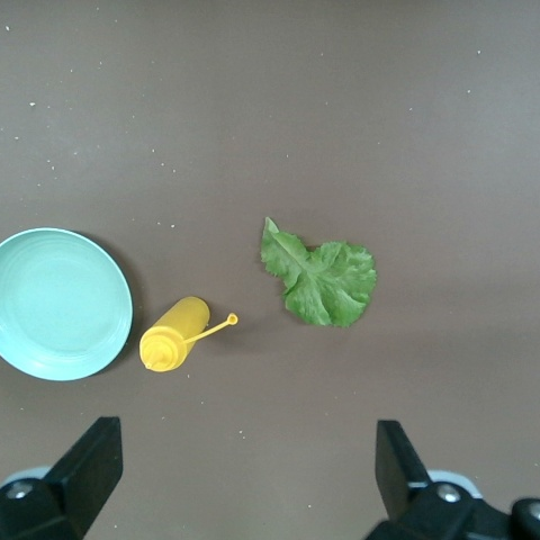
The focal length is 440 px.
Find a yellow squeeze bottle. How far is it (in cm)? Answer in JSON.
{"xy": [168, 342], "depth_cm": 42.2}
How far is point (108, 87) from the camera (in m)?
0.526
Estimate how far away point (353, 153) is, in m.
0.538
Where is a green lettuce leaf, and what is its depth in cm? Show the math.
Location: (330, 280)
Edge pixels: (263, 262), (370, 295)
Size in pixels = sqrt((370 - 263)^2 + (295 - 262)^2) = 112 px
Actual size ≈ 14.5 cm
Distance = focal length * actual size / size in pixels = 440 * 14.5 / 112 = 57.0 cm
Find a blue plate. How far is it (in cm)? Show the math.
Location: (52, 298)
Edge pixels: (54, 228), (54, 379)
Size in pixels = 379 - 228 = 151 px
Actual size ≈ 19.6 cm
Distance = focal length * actual size / size in pixels = 440 * 19.6 / 151 = 57.1 cm
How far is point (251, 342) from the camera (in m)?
0.579
